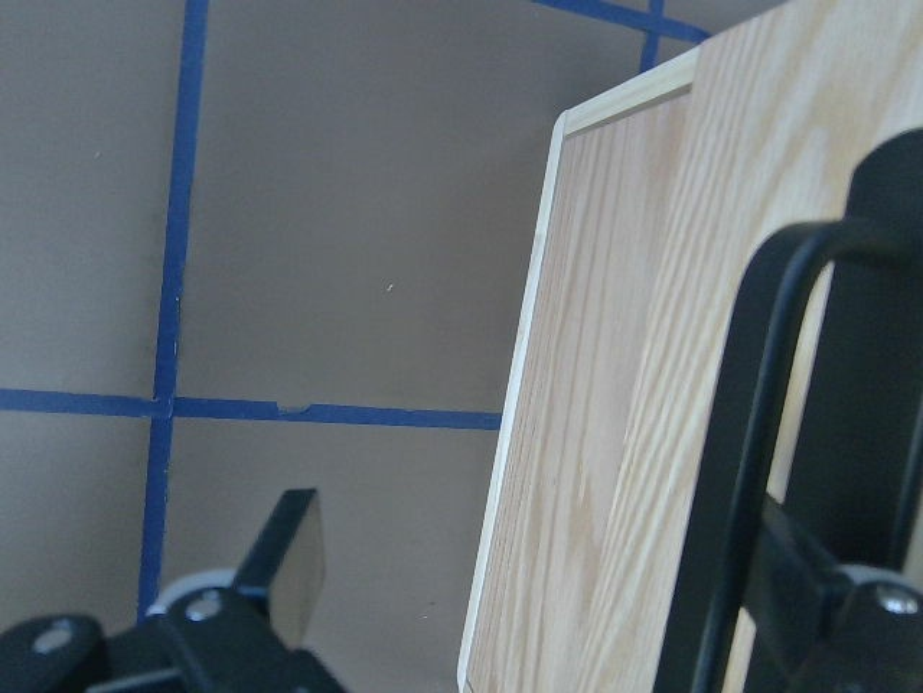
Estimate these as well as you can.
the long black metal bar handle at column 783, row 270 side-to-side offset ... 2 in to the right
